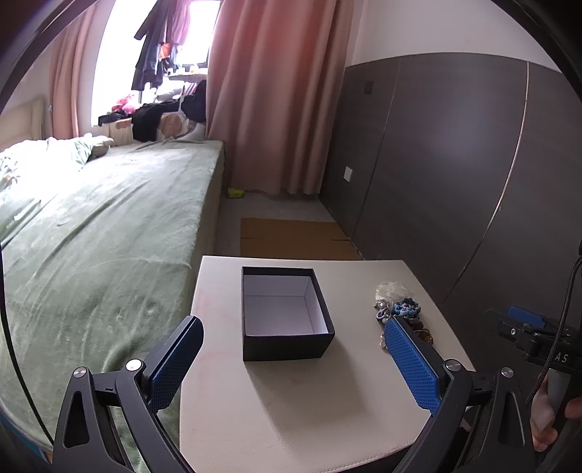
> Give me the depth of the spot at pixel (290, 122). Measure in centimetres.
Approx. 139.0 centimeters
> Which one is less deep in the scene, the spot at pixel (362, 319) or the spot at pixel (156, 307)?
The spot at pixel (156, 307)
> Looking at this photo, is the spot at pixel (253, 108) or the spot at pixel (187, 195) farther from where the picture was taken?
The spot at pixel (253, 108)
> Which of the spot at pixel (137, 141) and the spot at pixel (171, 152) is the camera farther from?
The spot at pixel (137, 141)
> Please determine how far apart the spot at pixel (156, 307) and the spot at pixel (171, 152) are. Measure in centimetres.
Approx. 107.5 centimeters
